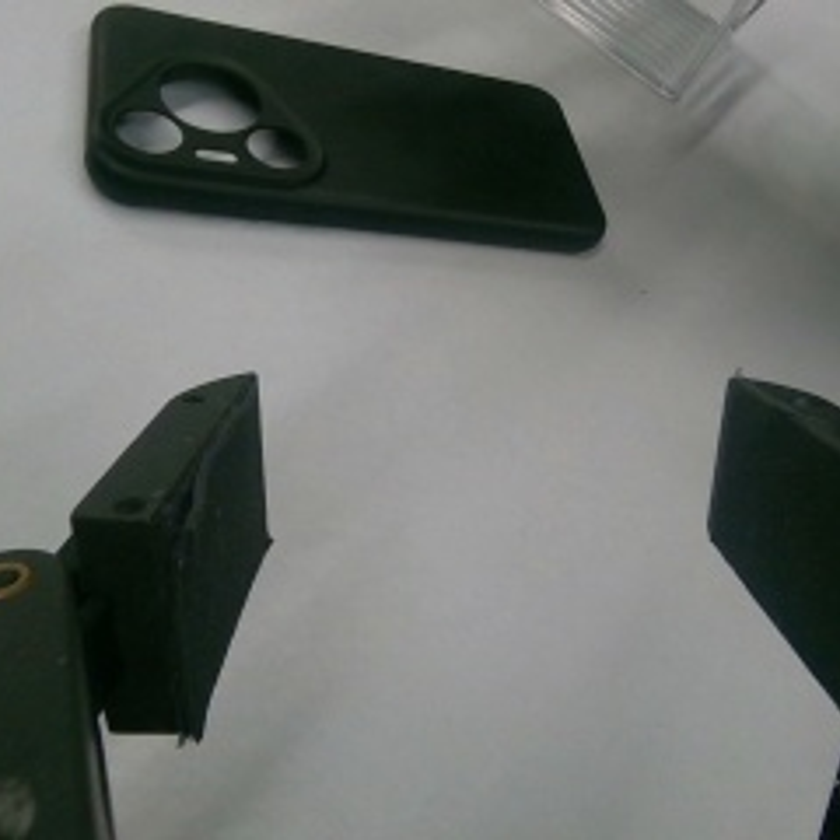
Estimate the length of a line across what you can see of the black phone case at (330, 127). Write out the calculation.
True size ≈ 16.2 cm
Opposite edges: (88, 101), (578, 155)
Size in pixels = √((578 - 88)² + (155 - 101)²) = 493 px
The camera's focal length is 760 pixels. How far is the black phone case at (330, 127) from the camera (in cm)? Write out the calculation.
Distance from the camera = focal length × true size / size in pixels = 760 × 16.2 / 493 = 25.0 cm
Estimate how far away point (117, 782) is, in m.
0.14
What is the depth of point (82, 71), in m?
0.23
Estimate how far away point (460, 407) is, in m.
0.21
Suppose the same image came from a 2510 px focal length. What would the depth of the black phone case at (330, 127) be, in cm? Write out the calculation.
Distance from the camera = focal length × true size / size in pixels = 2510 × 16.2 / 493 = 82.5 cm
